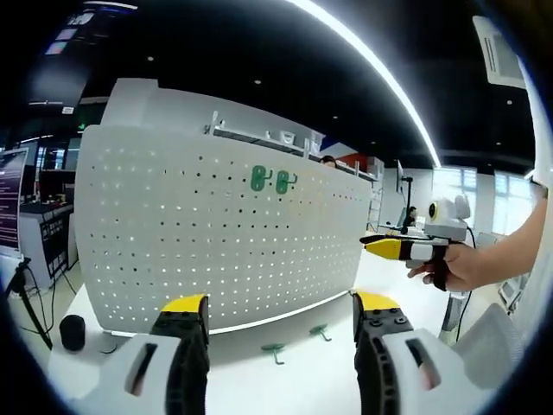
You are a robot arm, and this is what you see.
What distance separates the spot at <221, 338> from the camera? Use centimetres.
28.7 cm.
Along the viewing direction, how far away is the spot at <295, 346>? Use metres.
0.294 m.
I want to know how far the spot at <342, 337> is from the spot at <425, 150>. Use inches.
Straight line: 208.1 in.
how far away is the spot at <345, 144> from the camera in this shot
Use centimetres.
Estimated at 413.9 cm.
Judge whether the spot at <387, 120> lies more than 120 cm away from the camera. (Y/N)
Y
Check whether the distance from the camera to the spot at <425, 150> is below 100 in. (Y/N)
N
